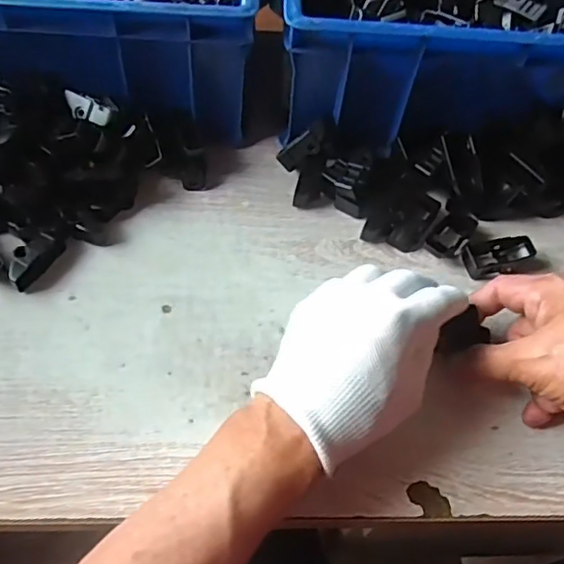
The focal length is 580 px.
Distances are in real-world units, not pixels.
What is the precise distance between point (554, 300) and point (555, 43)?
0.182m

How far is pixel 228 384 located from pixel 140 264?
0.371 feet

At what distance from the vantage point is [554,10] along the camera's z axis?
501 millimetres

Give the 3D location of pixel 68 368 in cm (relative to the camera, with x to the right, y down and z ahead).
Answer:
(-13.8, 5.6, 37.9)

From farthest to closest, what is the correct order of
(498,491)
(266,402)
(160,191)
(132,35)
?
(160,191) > (132,35) > (498,491) > (266,402)

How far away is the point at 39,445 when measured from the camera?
352 mm

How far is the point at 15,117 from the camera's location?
1.357 feet

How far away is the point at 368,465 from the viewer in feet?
1.176

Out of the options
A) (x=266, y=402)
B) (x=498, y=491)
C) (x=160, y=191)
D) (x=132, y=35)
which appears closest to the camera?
(x=266, y=402)

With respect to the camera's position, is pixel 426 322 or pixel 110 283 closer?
pixel 426 322

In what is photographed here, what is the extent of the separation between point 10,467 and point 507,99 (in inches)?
16.42

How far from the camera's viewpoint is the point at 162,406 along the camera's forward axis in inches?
14.59

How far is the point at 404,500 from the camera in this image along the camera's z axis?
1.154 feet

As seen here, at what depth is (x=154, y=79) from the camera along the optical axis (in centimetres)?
44.6

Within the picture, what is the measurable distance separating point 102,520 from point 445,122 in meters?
0.357

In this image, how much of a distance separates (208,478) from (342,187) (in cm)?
24.1

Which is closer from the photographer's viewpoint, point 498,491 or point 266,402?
point 266,402

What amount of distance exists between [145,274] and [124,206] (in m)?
0.063

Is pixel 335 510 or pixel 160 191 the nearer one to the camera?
pixel 335 510

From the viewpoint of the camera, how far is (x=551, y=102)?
1.482 ft

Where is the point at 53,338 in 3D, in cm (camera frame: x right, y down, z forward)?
(-15.3, 3.8, 39.0)

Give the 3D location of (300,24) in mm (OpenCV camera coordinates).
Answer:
(12, -170, 386)

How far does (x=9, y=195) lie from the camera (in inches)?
15.78
